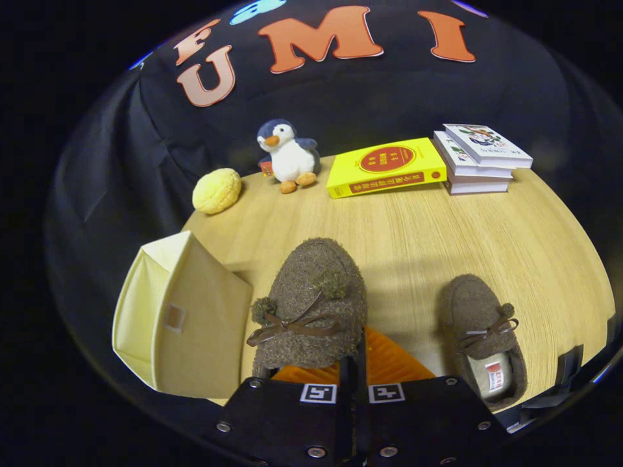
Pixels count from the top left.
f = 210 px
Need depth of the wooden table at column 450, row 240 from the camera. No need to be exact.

29cm

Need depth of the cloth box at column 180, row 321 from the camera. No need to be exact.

20cm

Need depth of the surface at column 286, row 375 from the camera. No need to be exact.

8cm

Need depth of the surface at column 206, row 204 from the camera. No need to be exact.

58cm

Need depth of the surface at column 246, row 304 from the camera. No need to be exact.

35cm

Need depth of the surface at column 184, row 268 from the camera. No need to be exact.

23cm

